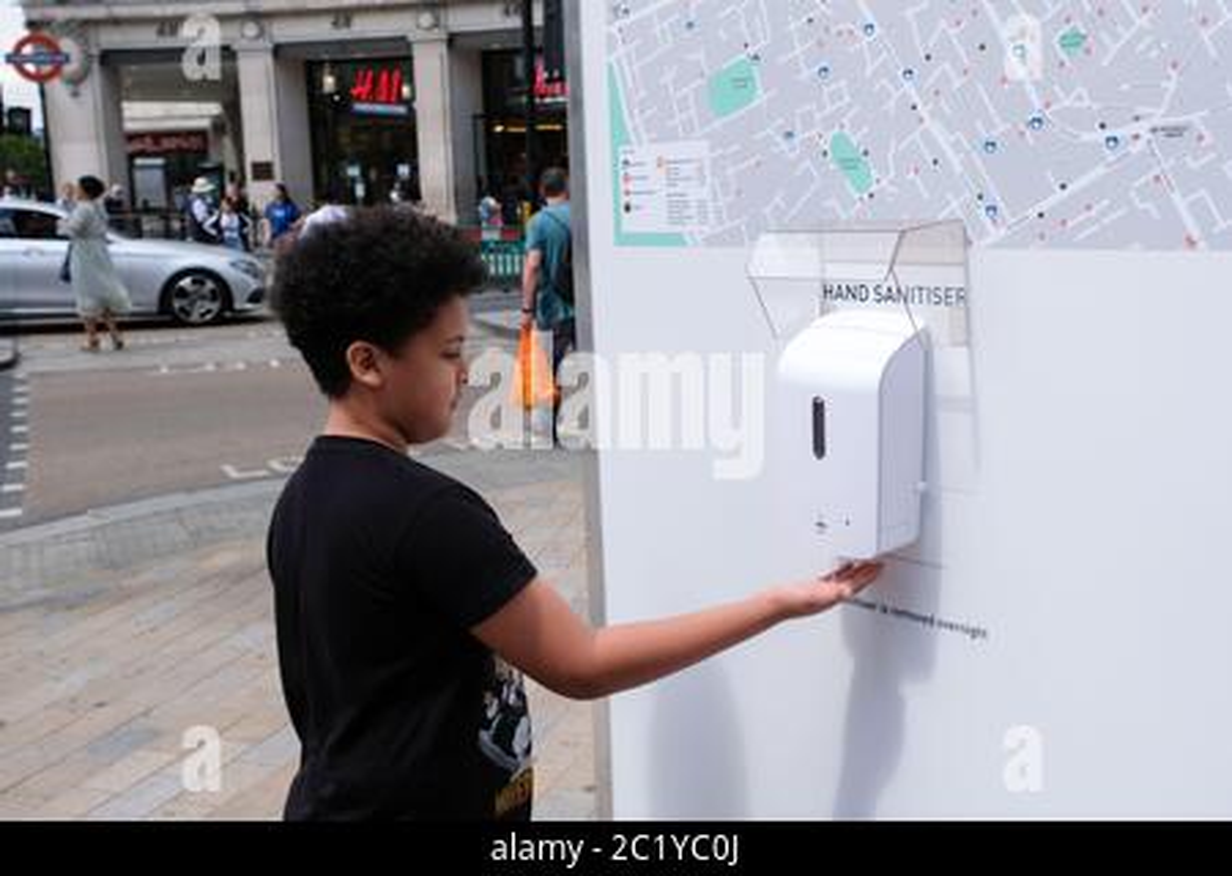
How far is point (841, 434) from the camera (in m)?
1.986
